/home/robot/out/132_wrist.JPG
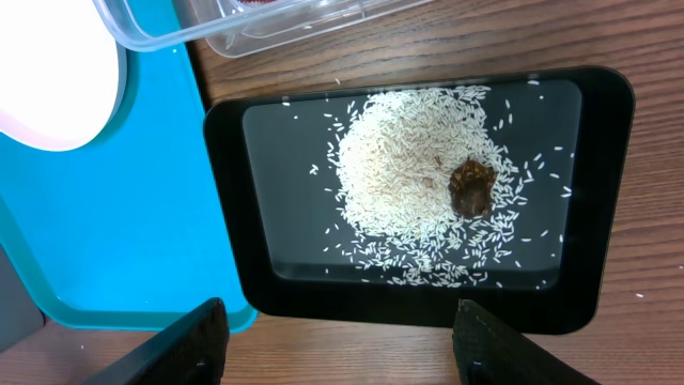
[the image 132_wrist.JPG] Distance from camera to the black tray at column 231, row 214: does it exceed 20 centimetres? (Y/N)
Y
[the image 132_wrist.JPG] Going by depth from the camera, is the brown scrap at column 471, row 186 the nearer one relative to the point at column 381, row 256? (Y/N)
Y
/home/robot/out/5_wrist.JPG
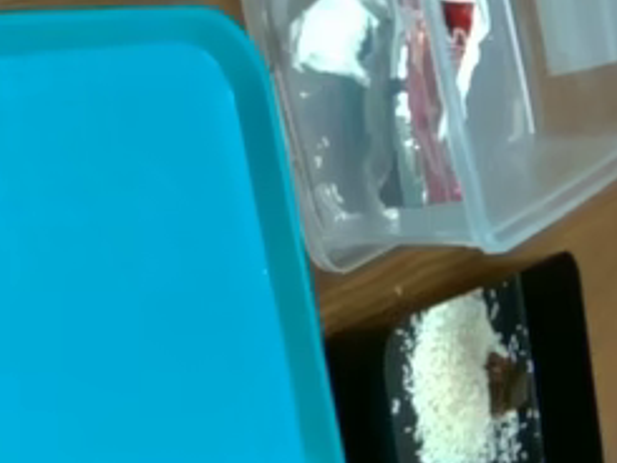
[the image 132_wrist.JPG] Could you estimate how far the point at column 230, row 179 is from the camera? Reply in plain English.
The camera is 28.0 centimetres from the point at column 230, row 179.
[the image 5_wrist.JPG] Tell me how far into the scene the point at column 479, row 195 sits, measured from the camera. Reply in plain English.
Roughly 40.0 centimetres from the viewpoint.
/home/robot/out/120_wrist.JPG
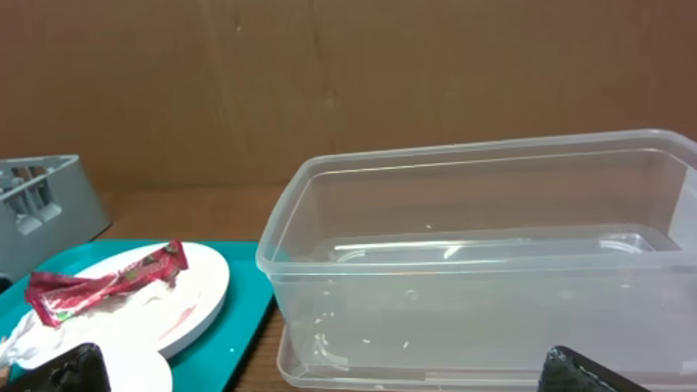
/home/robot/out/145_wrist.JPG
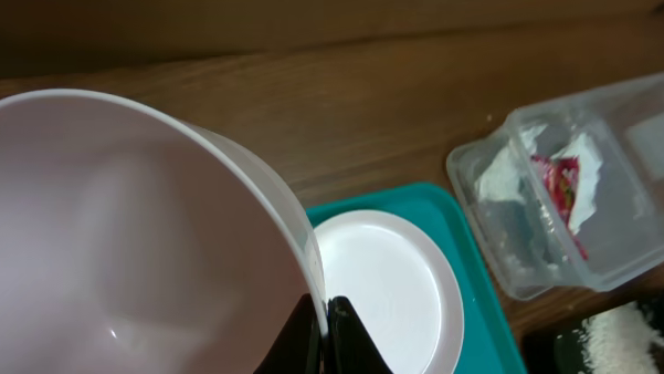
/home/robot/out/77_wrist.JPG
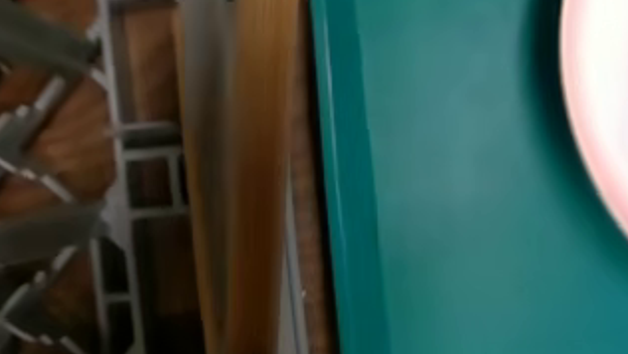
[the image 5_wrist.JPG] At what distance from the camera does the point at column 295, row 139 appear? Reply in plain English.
The point at column 295, row 139 sits about 45.7 centimetres away.
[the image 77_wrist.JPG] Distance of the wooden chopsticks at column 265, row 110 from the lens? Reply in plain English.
Its depth is about 7.8 centimetres.
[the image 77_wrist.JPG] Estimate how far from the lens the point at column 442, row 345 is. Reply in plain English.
Its depth is about 21.9 centimetres.
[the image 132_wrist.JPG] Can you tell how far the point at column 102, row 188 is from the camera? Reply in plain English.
It's roughly 34.4 centimetres from the lens.
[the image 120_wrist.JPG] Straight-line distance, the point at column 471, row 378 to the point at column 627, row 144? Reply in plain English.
About 23.8 centimetres apart.
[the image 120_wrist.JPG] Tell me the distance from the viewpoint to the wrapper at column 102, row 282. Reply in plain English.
I'd estimate 37.4 centimetres.
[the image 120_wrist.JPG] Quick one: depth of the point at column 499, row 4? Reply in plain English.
Roughly 51.3 centimetres from the viewpoint.
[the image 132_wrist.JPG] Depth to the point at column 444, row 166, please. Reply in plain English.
Its depth is about 25.8 centimetres.
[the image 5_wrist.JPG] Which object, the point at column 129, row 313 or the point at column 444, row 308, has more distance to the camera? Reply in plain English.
The point at column 444, row 308, by depth.
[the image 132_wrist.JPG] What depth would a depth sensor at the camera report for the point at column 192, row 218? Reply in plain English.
Roughly 33.3 centimetres.
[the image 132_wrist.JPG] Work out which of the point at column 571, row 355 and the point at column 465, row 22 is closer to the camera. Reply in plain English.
That would be the point at column 465, row 22.
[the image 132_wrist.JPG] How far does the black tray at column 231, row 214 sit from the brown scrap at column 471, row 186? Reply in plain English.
Best guess: 18.8 centimetres.
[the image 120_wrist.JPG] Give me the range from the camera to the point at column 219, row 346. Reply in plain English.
Somewhere near 36.3 centimetres.
